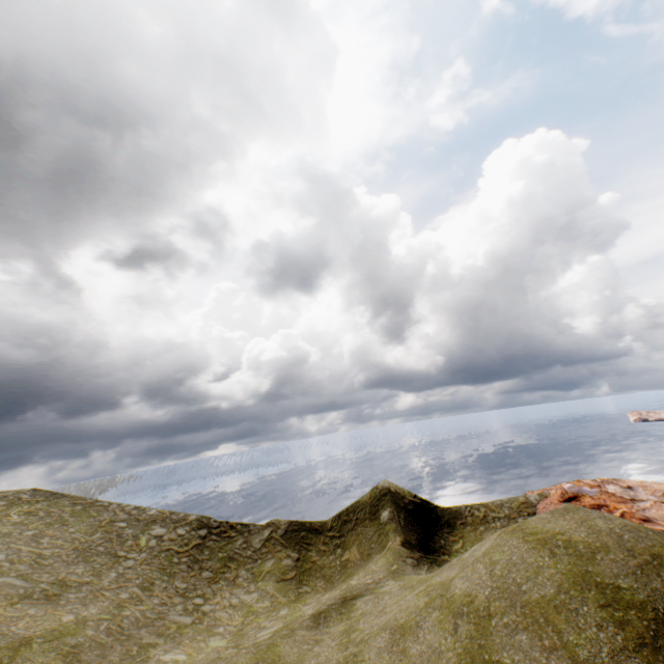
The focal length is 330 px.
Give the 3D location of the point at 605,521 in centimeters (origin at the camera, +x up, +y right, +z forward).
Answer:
(-543, 784, 952)

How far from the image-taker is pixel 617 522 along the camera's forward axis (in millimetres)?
9352

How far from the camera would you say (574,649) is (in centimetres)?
678

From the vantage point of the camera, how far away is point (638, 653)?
638 cm

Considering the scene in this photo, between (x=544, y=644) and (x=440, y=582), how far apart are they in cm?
536

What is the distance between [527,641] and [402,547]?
59.5ft

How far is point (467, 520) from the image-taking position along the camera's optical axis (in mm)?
27547

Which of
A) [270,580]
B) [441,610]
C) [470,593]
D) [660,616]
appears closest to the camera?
[660,616]

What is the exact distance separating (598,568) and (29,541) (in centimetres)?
2976

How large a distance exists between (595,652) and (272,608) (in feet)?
63.0

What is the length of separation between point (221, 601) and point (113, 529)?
10840 mm

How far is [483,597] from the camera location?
8.91m

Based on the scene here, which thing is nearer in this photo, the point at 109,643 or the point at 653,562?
the point at 653,562

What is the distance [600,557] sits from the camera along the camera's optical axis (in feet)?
27.7

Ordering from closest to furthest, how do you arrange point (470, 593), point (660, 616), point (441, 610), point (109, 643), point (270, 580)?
point (660, 616)
point (470, 593)
point (441, 610)
point (109, 643)
point (270, 580)

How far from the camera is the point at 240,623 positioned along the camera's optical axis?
19125 mm

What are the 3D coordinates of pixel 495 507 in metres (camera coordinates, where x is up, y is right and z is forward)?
(-15.12, 14.05, 28.55)

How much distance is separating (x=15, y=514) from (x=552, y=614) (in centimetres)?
3429

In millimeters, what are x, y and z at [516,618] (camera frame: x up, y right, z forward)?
(-6845, 4394, 7922)

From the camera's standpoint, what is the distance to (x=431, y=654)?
28.1 feet

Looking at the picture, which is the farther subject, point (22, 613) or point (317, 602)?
point (317, 602)

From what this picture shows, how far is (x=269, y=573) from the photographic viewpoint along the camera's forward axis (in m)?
23.9

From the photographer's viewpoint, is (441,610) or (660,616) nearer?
(660,616)
